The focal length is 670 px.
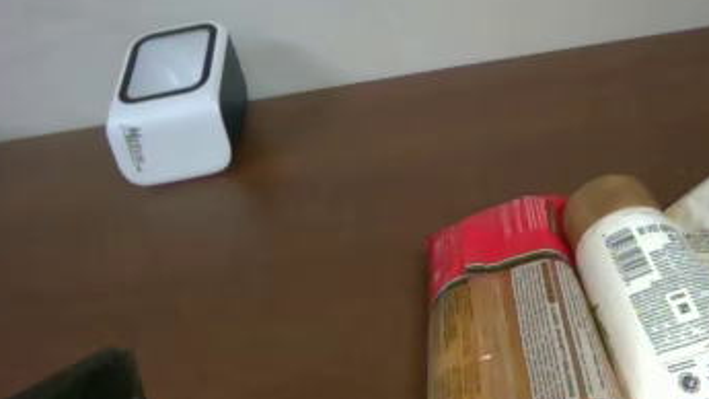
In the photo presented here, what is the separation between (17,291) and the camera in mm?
489

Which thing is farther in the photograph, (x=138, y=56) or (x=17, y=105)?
(x=17, y=105)

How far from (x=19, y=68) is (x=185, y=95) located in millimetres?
236

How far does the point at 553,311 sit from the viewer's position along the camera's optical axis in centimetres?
27.5

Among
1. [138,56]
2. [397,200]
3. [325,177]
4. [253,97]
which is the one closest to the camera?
[397,200]

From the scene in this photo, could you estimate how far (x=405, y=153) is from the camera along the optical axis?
51.1cm

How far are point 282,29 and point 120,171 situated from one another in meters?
0.185

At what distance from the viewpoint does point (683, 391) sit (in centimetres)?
23.5

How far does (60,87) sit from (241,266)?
35.4 cm

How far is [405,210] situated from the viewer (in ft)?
1.466

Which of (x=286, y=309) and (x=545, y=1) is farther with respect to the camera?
(x=545, y=1)

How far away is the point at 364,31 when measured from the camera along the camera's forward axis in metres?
0.600

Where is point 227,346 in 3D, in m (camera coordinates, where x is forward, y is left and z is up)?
(0.384, 0.066, -0.078)

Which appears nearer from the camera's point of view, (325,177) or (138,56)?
(325,177)

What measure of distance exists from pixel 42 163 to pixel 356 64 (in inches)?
11.90

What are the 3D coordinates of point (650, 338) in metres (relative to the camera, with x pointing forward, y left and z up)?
(0.251, -0.116, -0.055)

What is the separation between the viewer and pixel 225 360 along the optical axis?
375 mm

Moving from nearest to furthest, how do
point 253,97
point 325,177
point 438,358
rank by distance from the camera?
point 438,358, point 325,177, point 253,97

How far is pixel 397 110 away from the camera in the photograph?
0.576 meters

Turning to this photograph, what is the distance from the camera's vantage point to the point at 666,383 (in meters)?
0.239

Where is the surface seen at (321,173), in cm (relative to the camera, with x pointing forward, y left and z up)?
(51.6, 2.2, 2.0)

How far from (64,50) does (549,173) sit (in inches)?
18.61

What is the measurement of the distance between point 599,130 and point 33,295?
399 millimetres
